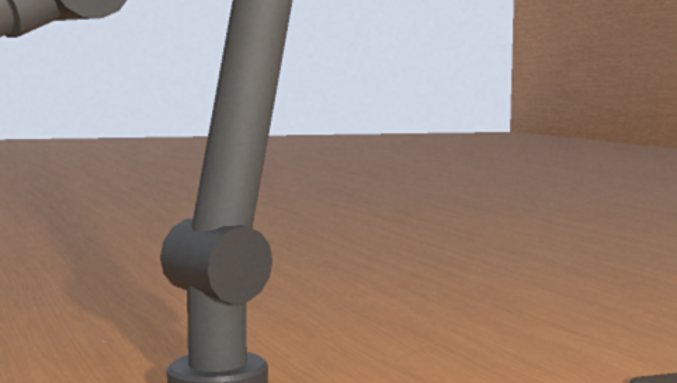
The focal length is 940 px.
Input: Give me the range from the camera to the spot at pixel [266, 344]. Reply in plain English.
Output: Roughly 44.7 inches from the viewpoint.
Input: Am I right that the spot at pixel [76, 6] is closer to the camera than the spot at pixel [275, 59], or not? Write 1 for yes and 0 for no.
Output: 1
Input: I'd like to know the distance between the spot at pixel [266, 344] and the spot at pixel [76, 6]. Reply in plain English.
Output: 19.6 inches
